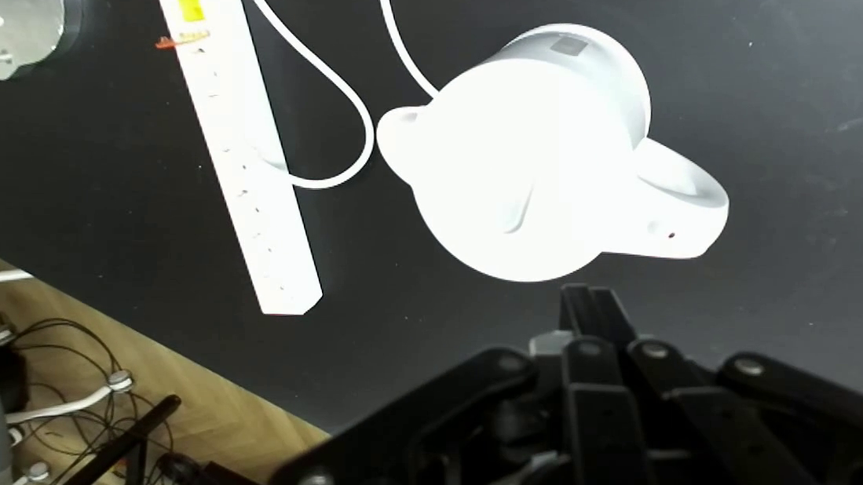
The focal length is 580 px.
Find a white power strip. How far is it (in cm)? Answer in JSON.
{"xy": [272, 234], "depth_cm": 56.1}
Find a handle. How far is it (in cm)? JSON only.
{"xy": [674, 198], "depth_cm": 31.2}
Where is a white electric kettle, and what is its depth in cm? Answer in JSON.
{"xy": [544, 183], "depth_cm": 30.2}
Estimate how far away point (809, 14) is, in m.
0.394
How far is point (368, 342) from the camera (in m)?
0.619
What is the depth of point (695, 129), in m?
0.444
